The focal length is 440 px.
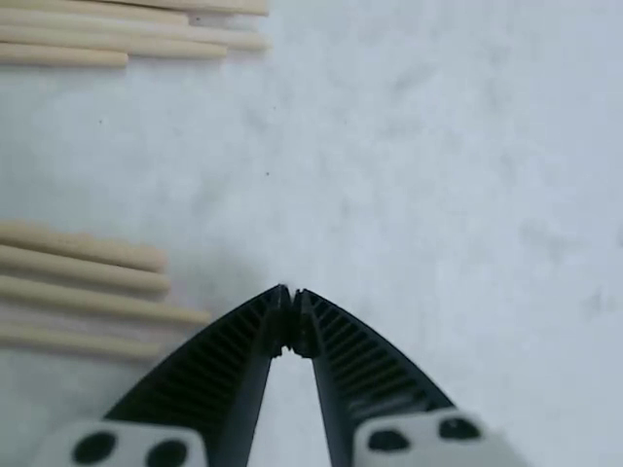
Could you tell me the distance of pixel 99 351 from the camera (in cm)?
12.8

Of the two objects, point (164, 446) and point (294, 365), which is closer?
point (164, 446)

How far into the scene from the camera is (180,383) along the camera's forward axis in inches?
3.44

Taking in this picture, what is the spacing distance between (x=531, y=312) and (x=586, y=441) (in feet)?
0.164

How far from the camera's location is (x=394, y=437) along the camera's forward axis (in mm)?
74

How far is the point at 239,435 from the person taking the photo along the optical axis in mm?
91

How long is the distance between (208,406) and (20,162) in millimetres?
96

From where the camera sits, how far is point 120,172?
13.5cm

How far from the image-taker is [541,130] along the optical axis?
16.8 cm

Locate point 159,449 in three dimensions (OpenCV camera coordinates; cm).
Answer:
(-2.4, 3.7, 7.3)

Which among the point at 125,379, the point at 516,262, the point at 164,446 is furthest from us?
the point at 516,262

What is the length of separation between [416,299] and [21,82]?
0.141 meters

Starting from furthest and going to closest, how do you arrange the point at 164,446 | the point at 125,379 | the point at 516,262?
1. the point at 516,262
2. the point at 125,379
3. the point at 164,446

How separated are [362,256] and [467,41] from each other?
3.63 inches

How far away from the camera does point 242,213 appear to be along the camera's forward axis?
0.141m

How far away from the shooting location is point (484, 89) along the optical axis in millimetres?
165

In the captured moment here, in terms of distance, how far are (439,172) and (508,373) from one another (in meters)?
0.074

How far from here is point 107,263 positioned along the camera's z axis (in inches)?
5.18

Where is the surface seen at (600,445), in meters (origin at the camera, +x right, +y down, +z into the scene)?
(0.106, 0.079, 0.158)

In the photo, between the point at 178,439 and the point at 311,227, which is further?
the point at 311,227

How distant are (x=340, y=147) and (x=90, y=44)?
0.085 m

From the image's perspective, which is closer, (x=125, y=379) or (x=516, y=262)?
(x=125, y=379)

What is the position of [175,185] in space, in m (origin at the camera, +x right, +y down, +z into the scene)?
(-0.040, -0.013, 0.138)
